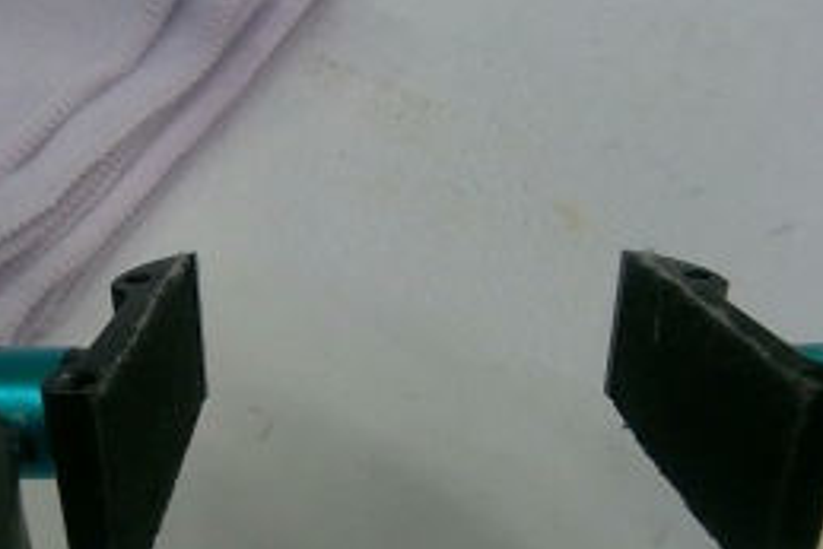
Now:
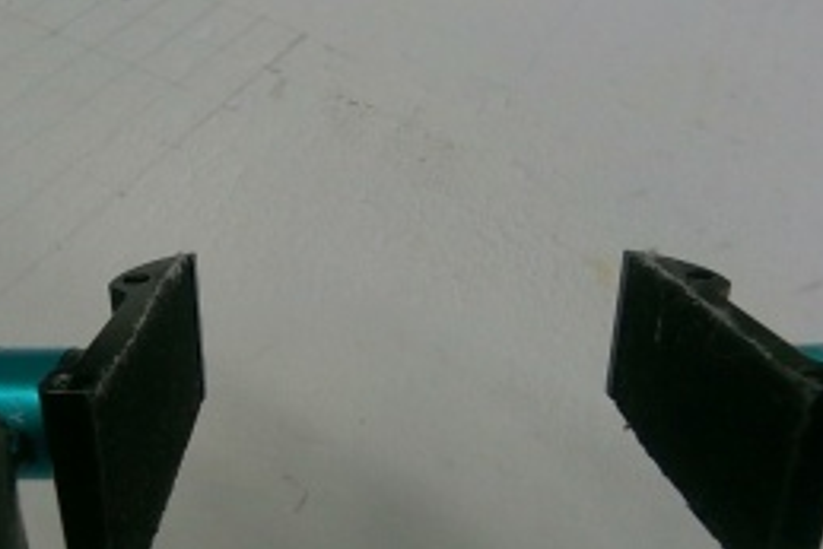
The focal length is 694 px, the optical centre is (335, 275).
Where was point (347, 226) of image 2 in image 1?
[323, 181]
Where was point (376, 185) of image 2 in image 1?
[353, 142]
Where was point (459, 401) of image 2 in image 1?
[424, 340]
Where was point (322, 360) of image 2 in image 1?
[293, 303]
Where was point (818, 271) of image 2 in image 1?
[790, 217]
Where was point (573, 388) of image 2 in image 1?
[538, 328]
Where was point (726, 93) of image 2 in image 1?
[705, 51]
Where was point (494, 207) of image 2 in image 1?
[467, 161]
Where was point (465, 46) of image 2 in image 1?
[446, 11]
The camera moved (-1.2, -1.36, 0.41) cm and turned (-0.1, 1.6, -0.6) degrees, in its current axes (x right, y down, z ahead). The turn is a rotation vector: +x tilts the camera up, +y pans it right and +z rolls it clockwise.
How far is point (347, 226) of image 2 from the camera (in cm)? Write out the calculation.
Match in image 1: (323, 181)
Lens distortion: small
With the camera's turn undone = (323, 181) rotated by (0.1, -1.6, 0.6) degrees = (305, 179)
Parallax in y = 179 − 226 = -47 px
Pixels from centre = 179 − 275 = -96 px
Depth = (focal length × move down − pixels from centre × move ahead) ÷ parallax = (694 × (-1.36) − (-96) × 0.41) ÷ (-47) = (-943.84 − (-39.36)) ÷ (-47) = -904.48 ÷ (-47) = 19.2 cm
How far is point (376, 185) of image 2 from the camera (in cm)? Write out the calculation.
Match in image 1: (353, 142)
Lens distortion: small
With the camera's turn undone = (353, 142) rotated by (0.1, -1.6, 0.6) degrees = (335, 141)
Parallax in y = 141 − 185 = -44 px
Pixels from centre = 141 − 275 = -134 px
Depth = (focal length × move down − pixels from centre × move ahead) ÷ parallax = (694 × (-1.36) − (-134) × 0.41) ÷ (-44) = (-943.84 − (-54.94)) ÷ (-44) = -888.9 ÷ (-44) = 20.2 cm
